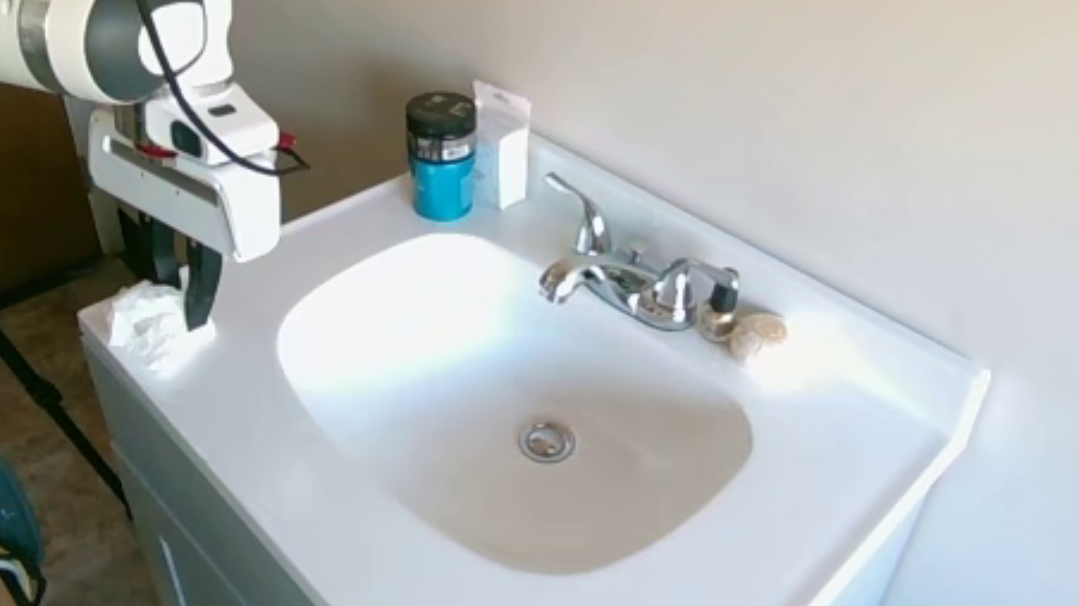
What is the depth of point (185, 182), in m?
0.71
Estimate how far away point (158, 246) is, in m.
0.78
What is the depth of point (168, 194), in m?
0.73
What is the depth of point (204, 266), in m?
0.75
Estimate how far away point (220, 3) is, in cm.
67.1
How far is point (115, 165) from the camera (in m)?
0.76
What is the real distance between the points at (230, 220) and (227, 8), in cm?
15.6
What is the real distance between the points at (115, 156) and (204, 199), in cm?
11.4
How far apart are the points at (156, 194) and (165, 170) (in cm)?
2.6
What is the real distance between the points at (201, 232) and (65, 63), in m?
0.18
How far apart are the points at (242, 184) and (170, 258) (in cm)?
15.8
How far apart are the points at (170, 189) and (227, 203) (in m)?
0.08
